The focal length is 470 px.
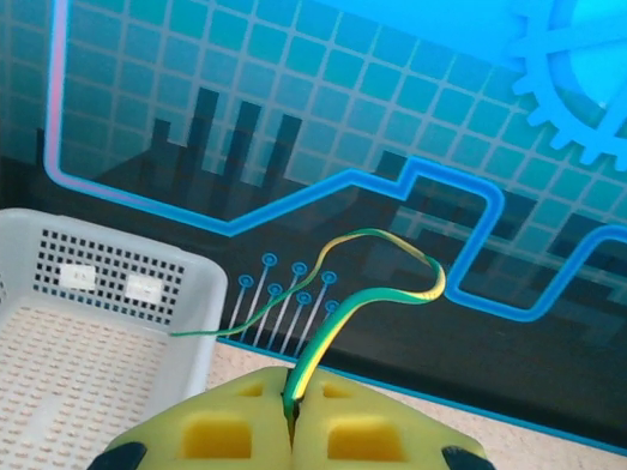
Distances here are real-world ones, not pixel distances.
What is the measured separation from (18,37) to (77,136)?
105 millimetres

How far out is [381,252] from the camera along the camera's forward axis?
1.763ft

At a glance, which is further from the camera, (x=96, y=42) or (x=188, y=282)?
(x=188, y=282)

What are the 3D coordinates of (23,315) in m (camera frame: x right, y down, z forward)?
(-0.324, 0.091, 0.501)

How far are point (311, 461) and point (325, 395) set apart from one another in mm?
20

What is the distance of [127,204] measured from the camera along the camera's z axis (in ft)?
1.682

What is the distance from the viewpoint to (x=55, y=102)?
0.456m

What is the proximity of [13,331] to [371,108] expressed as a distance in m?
0.441

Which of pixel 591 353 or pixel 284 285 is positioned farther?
pixel 591 353

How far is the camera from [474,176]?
0.491 m

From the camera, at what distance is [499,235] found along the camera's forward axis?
524 mm

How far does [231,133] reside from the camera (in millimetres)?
471

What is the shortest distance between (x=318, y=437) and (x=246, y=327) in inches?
21.36

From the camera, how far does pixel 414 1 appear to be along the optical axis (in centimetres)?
40.9

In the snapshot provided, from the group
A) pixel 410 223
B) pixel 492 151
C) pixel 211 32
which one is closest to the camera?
pixel 211 32

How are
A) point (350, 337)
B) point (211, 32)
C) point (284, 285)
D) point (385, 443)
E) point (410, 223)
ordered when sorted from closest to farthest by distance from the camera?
point (385, 443) < point (211, 32) < point (410, 223) < point (284, 285) < point (350, 337)

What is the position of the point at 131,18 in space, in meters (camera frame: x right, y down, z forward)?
(-0.169, -0.201, 0.416)

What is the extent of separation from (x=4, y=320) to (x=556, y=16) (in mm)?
625

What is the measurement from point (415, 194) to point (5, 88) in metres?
0.437

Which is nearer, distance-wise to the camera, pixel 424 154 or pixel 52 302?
pixel 424 154

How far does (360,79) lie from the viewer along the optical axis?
1.453ft

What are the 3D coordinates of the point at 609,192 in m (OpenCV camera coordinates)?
(0.306, -0.044, 0.497)

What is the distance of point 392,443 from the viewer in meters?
0.071
